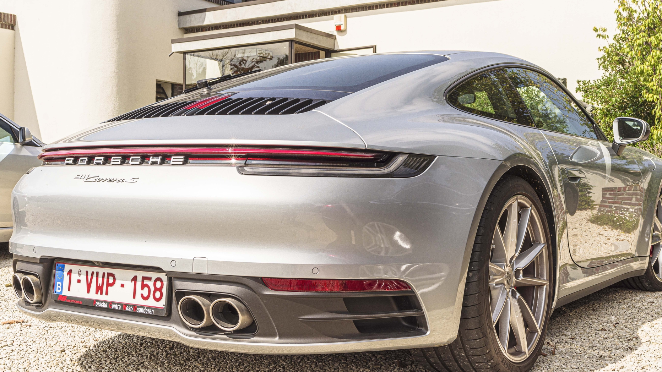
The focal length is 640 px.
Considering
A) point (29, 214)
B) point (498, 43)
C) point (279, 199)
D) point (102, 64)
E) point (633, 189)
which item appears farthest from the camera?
point (102, 64)

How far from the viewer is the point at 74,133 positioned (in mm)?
2556

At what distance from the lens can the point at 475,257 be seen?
7.48ft

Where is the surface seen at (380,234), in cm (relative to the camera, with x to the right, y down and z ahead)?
(16, 16, 204)

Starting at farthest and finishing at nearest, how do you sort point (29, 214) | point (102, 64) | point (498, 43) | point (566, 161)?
point (102, 64) > point (498, 43) > point (566, 161) > point (29, 214)

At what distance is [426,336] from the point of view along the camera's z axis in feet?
7.02

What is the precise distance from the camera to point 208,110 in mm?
2435

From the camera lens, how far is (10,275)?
4.92 metres

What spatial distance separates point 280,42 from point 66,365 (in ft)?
38.6

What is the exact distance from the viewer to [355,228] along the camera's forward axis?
6.59ft

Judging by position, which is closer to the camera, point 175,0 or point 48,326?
point 48,326

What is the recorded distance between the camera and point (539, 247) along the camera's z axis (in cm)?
273

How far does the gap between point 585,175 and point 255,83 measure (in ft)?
5.58

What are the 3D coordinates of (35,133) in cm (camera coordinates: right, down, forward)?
(-739, -131, 1629)

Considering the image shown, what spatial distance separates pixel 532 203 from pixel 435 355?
0.76 m

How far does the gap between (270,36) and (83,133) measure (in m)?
11.8

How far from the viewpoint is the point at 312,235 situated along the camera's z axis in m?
1.98

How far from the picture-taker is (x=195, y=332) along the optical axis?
209 centimetres

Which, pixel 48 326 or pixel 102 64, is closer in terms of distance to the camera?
pixel 48 326

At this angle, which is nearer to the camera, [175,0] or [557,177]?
[557,177]

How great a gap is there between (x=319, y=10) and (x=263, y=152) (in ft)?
44.3

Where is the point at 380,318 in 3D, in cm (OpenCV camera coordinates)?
(16, 44, 210)

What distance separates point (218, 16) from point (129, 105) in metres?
3.17
